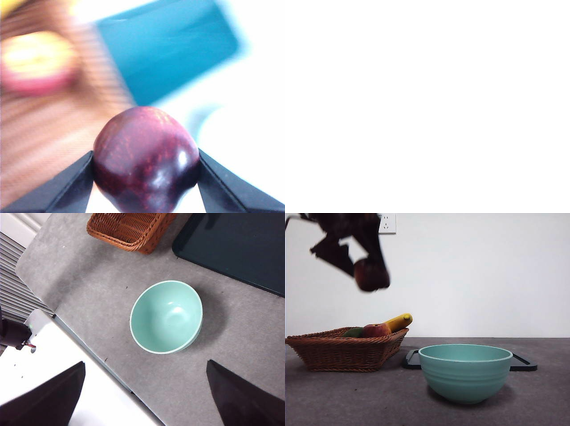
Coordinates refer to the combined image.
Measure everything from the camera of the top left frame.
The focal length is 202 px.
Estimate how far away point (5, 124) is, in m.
0.252
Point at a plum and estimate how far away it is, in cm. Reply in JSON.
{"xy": [147, 160], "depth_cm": 10.1}
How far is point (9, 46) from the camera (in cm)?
20.3
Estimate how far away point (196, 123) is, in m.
0.332
